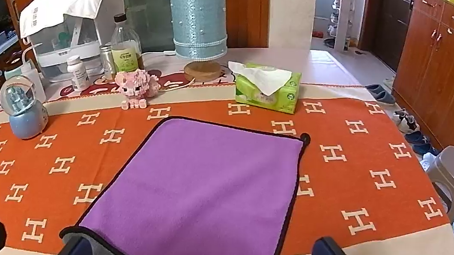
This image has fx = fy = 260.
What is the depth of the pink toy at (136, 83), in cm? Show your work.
True size ≈ 8.8 cm
Edges: (135, 70), (140, 108)
Apparent size = √((140 − 135)² + (108 − 70)²) = 38 px
Distance from the camera = focal length × true size / apparent size = 260 × 8.8 / 38 = 60.2 cm
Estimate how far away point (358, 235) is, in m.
0.328
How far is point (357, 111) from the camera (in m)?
0.538
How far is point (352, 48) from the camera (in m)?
2.709
